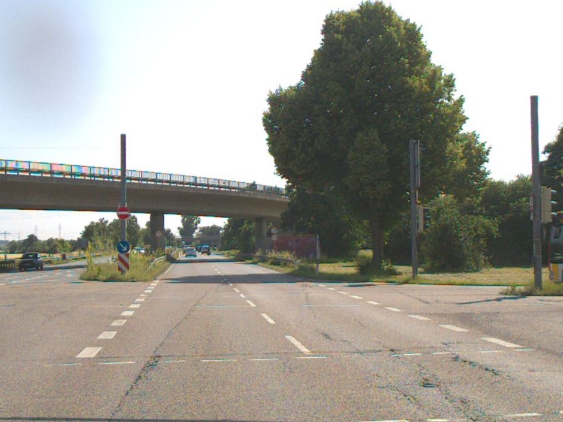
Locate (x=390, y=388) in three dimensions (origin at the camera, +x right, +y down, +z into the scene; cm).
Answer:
(121, 187, 1076)

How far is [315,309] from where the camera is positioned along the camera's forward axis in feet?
80.2

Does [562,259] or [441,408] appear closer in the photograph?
[441,408]

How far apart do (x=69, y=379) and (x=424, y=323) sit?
10581 millimetres

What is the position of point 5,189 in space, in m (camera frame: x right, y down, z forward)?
(-21.75, -1.67, 75.31)

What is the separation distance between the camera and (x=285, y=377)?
11903 millimetres

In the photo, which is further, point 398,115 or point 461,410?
point 398,115

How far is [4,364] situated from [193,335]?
508 centimetres

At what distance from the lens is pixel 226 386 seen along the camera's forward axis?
35.6 feet

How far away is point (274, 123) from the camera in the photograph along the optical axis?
55802 mm

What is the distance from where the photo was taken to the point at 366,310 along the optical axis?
80.1 feet

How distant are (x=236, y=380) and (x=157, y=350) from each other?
3516mm

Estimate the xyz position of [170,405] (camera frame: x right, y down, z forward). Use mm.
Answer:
(-1089, 1824, 9405)

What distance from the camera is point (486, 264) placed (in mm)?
66704

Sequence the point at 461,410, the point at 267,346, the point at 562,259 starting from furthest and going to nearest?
the point at 562,259
the point at 267,346
the point at 461,410

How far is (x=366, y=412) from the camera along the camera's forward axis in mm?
9136

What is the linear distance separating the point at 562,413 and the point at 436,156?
44.6m

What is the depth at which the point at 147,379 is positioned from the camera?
37.2ft

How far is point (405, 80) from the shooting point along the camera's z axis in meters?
53.5

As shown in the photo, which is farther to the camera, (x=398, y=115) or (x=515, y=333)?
(x=398, y=115)

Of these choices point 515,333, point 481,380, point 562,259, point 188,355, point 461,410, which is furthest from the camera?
point 562,259

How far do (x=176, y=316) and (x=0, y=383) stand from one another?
1103 centimetres

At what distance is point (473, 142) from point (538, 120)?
71.4 feet
